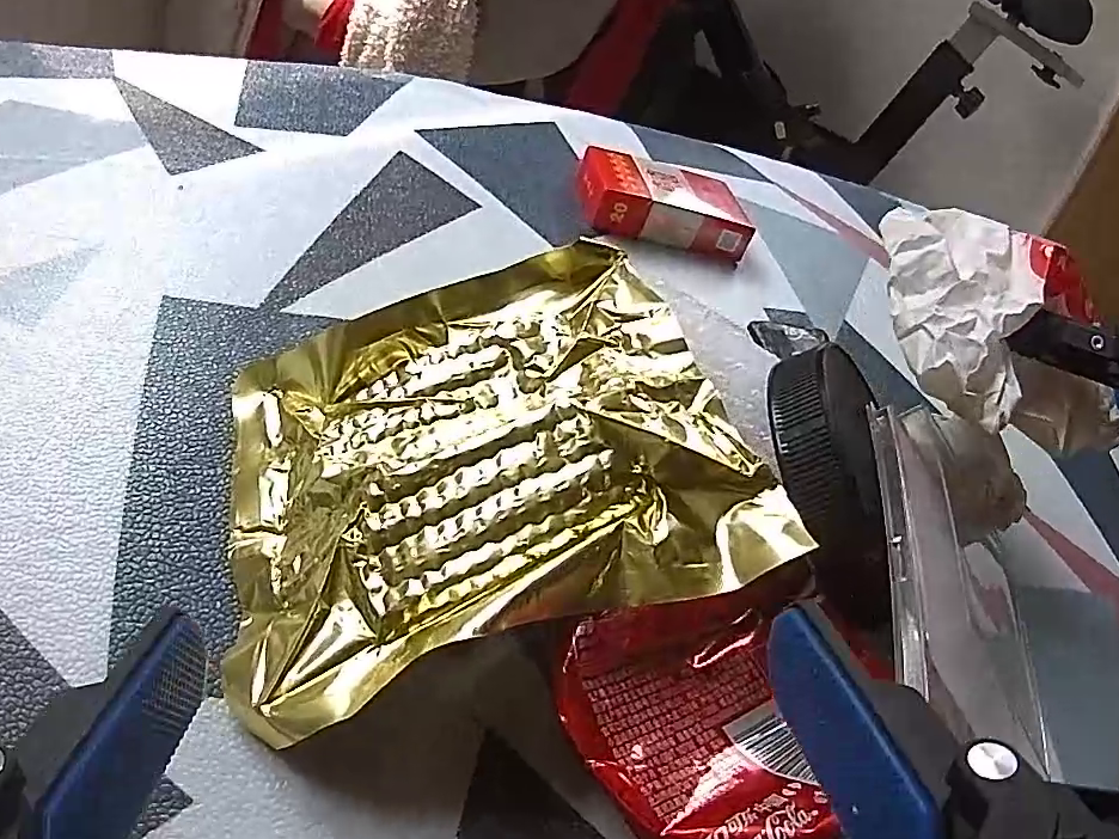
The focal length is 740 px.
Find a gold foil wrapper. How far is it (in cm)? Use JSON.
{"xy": [509, 446], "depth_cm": 16.4}
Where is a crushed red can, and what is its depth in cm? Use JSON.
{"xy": [662, 694], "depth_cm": 14.7}
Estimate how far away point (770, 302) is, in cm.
35.9
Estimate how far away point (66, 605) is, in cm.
15.9
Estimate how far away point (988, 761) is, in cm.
6.4
